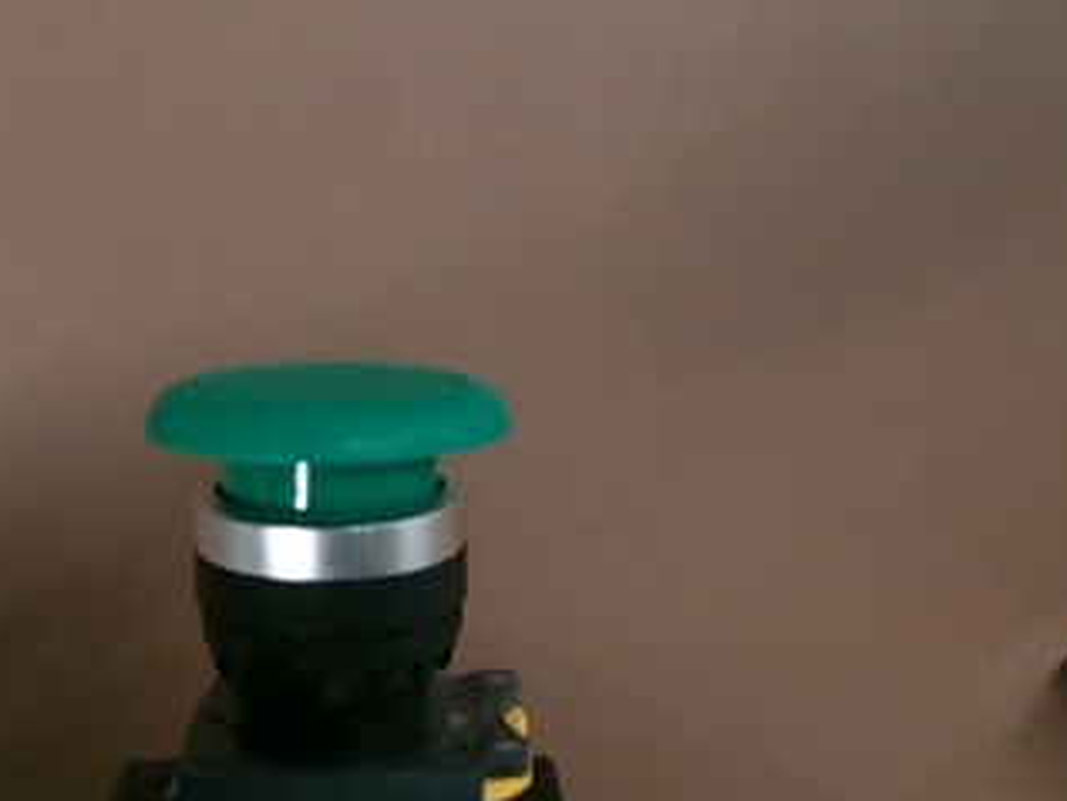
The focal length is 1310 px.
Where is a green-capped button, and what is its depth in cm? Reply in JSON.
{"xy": [334, 445], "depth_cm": 12.6}
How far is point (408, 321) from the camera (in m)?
0.36
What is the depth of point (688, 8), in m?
0.36
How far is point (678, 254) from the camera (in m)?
0.37
